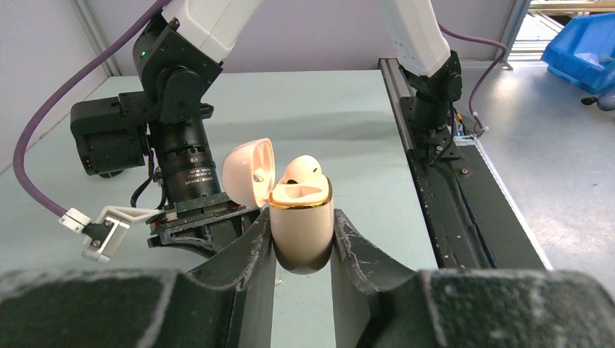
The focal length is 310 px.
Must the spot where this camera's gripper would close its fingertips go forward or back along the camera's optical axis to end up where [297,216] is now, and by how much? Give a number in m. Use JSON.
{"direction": "back", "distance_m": 0.049}

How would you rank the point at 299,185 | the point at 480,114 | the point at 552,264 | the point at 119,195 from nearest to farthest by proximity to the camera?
the point at 299,185 → the point at 552,264 → the point at 119,195 → the point at 480,114

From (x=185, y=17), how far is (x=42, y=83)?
0.588 metres

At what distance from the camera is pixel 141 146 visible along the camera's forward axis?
31.5 centimetres

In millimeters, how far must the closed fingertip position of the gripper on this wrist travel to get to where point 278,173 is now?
369

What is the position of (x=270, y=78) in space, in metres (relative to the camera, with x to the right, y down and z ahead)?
(-0.097, -0.234, 0.764)

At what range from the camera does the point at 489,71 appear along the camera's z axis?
26.69 inches

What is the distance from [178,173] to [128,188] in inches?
9.58

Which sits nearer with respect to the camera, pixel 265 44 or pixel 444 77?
pixel 444 77

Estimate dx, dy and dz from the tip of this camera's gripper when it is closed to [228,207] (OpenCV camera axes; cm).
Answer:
(-8.3, 1.5, 17.3)

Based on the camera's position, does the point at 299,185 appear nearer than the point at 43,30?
Yes

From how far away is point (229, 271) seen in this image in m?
0.072

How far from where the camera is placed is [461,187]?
0.469 meters

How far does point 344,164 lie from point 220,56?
0.288 m

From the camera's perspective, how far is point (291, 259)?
0.085 m

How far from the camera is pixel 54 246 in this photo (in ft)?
1.390

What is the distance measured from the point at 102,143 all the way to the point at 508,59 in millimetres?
898

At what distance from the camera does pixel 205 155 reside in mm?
337

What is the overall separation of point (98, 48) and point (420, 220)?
0.871 meters

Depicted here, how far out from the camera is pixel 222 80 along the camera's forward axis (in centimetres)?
76.9

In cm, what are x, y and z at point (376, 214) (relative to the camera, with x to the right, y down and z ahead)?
(9.4, 5.8, 44.4)

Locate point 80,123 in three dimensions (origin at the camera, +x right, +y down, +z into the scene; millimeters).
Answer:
(-210, -46, 282)

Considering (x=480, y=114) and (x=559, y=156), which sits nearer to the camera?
(x=559, y=156)

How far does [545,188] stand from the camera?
0.464m

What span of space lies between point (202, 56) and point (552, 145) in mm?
581

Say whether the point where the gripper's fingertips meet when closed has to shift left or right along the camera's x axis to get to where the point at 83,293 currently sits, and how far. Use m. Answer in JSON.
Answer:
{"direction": "left", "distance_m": 0.022}

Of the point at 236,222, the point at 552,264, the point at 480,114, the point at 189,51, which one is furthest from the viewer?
the point at 480,114
